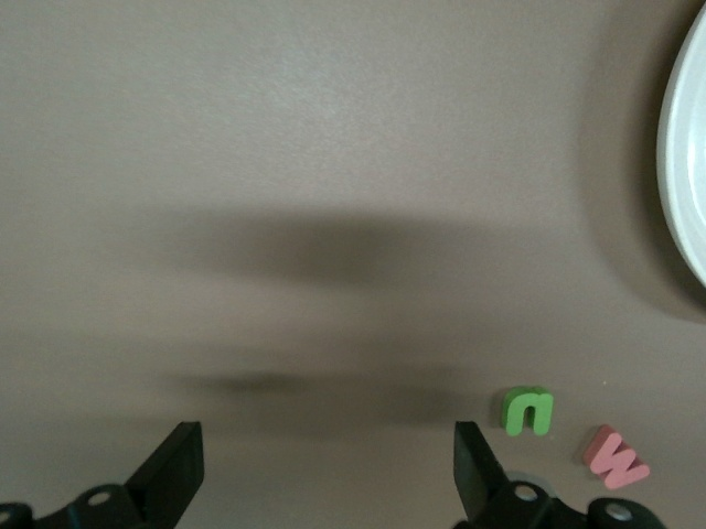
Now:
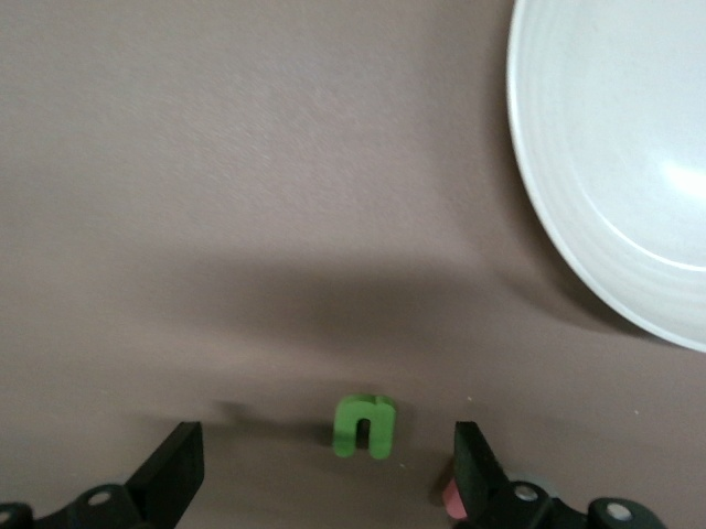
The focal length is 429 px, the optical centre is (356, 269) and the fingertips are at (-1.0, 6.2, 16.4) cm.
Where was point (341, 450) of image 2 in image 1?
[511, 430]
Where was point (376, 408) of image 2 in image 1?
[540, 397]
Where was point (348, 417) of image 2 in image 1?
[519, 405]
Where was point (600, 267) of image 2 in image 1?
out of view
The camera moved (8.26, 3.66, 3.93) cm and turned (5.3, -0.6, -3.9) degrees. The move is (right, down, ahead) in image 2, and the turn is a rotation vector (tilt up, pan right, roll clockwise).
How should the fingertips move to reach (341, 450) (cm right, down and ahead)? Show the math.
In image 1: (511, 430)
Lens distortion: small
With the camera's turn undone = (511, 430) rotated by (-5.3, 0.6, 3.9) degrees = (509, 489)
Disparity in x = 509 − 341 = 168 px
Pixels from centre = 509 − 356 = 153 px
Depth = (focal length × move right − pixels from centre × move ahead) ÷ disparity = (429 × 8.26 − 153 × 3.93) ÷ 168 = (3543.54 − 601.29) ÷ 168 = 2942.25 ÷ 168 = 17.5 cm
Right of the camera = (x − centre x) × depth ÷ focal length = (341 − 356) × 17.5 ÷ 429 = -0.6 cm
Down from the camera = (y − centre y) × depth ÷ focal length = (450 − 269) × 17.5 ÷ 429 = 7.4 cm
Offset = (right, down, depth) − fingertips = (-0.6, 7.4, 17.5) − (-1.0, 6.2, 16.4) = (0.4, 1.2, 1.1) cm
If I closed now, would that point be between the fingertips? maybe
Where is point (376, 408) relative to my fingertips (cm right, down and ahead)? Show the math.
In image 1: (540, 397)
Lens distortion: small
With the camera's turn undone = (540, 397) rotated by (-5.3, 0.6, 3.9) degrees = (541, 455)
Disparity in x = 541 − 376 = 165 px
Pixels from centre = 541 − 356 = 185 px
Depth = (focal length × move right − pixels from centre × move ahead) ÷ disparity = (429 × 8.26 − 185 × 3.93) ÷ 165 = (3543.54 − 727.05) ÷ 165 = 2816.49 ÷ 165 = 17.1 cm
Right of the camera = (x − centre x) × depth ÷ focal length = (376 − 356) × 17.1 ÷ 429 = 0.8 cm
Down from the camera = (y − centre y) × depth ÷ focal length = (408 − 269) × 17.1 ÷ 429 = 5.5 cm
Offset = (right, down, depth) − fingertips = (0.8, 5.5, 17.1) − (-1.0, 6.2, 16.4) = (1.8, -0.7, 0.7) cm
If I closed now, would that point be between the fingertips? maybe
